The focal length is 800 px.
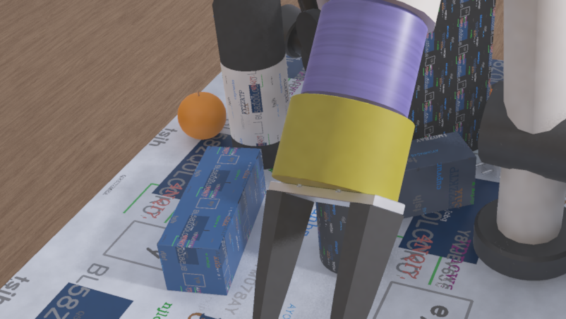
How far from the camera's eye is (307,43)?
1136mm

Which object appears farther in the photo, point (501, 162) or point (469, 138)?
point (469, 138)

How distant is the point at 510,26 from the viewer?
2.416 feet

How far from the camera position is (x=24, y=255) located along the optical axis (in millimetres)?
2297

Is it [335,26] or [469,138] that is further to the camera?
[469,138]

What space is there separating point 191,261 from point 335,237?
16.4 cm

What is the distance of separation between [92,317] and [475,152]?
0.56 m

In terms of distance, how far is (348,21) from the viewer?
436 mm

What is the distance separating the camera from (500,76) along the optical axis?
1273 mm

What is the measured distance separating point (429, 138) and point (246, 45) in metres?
0.26

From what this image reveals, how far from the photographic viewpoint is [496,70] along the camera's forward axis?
4.231 ft

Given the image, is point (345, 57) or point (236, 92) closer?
point (345, 57)

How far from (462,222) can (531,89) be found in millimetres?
262

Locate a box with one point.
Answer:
[213,221]

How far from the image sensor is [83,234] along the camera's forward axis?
1029mm

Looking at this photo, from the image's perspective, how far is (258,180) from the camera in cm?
102.3

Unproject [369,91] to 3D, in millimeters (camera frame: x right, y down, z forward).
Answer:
(47, -36, 428)

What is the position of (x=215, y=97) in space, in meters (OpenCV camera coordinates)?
(-0.099, -0.091, 1.172)
